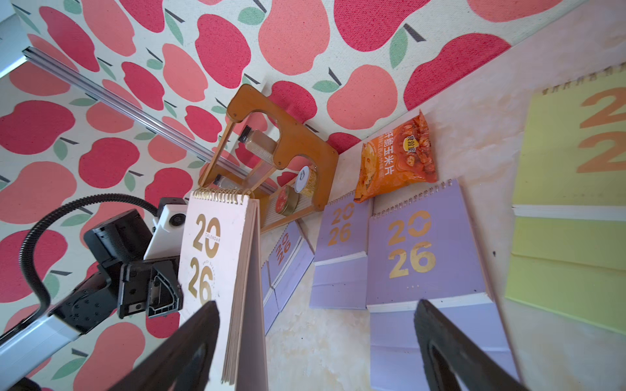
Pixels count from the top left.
Operator: How far away from the fingertips is the orange snack packet @ (396, 158)? Answer in m. Roughly is fine.
Robot: 0.31 m
Operator: Which way must you shift to be aligned with the peach calendar @ (217, 250): left or right?
Robot: left
Operator: What is the distance between the camera and the peach calendar @ (217, 250)? Answer in m. Roughly is fine.
Robot: 0.20 m
